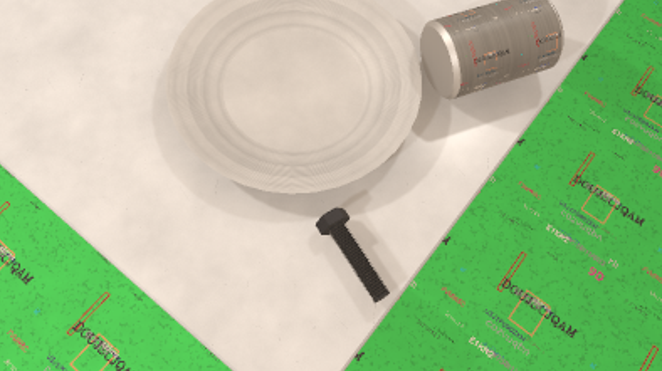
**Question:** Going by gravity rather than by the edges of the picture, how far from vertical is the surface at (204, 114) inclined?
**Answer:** about 65°

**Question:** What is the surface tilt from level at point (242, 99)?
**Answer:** about 0°

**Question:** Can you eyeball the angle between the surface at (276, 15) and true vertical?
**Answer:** about 69°

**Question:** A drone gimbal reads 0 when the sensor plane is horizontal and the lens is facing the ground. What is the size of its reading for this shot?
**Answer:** about 23°

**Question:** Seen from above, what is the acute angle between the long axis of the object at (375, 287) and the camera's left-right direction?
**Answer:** about 58°

